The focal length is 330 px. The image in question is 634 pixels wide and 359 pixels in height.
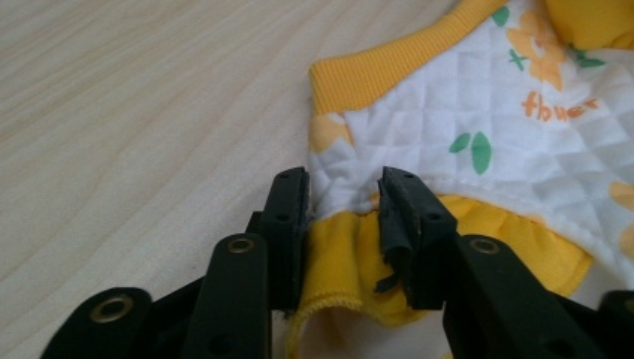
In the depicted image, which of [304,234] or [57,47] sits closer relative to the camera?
[304,234]

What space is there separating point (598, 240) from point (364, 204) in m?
0.07

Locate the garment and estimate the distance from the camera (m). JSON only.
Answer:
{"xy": [477, 127], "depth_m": 0.106}

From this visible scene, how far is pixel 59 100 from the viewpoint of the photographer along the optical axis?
12.8 centimetres

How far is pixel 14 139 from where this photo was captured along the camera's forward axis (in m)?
0.12

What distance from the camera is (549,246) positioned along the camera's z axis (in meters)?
0.09

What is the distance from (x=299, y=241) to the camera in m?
0.08

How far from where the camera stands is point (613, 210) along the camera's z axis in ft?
0.30

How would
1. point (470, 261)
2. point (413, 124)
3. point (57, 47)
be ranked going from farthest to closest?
1. point (57, 47)
2. point (413, 124)
3. point (470, 261)

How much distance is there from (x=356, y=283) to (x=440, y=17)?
0.423 ft

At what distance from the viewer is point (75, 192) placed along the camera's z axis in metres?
0.12

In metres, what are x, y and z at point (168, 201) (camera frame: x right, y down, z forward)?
(-0.053, 0.008, 0.115)

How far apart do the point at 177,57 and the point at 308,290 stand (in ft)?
0.38

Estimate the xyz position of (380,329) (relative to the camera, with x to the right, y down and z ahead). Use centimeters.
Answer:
(1.8, 4.4, 9.4)

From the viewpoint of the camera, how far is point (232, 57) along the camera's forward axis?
137 millimetres

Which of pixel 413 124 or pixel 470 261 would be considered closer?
pixel 470 261

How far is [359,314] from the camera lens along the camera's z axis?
0.09 meters

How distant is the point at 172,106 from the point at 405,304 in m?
0.11
